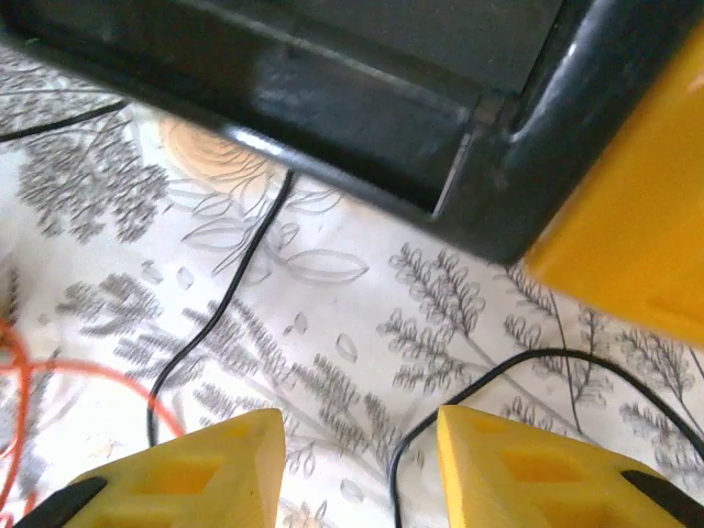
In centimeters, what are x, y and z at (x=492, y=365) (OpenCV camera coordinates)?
(3.2, 2.4, 10.0)

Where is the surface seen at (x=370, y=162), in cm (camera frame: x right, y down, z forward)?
(0.2, -1.6, 6.9)

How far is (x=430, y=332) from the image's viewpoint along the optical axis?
10.3 centimetres

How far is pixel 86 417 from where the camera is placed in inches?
4.89

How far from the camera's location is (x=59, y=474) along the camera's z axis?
0.13 metres

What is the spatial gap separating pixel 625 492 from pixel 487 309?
0.05m

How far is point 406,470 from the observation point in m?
0.10

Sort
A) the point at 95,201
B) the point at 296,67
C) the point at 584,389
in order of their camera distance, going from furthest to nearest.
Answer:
1. the point at 95,201
2. the point at 584,389
3. the point at 296,67

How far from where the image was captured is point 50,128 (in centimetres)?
12.3

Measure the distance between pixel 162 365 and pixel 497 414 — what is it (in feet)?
0.29

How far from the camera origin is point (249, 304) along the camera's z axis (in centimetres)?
11.2

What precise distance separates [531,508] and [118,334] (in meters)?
0.11

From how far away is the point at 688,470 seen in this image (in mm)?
92

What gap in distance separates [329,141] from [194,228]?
0.06m

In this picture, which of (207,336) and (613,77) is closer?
(613,77)

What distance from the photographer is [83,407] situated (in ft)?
0.41

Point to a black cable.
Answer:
(402, 444)

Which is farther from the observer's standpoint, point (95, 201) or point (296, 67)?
point (95, 201)
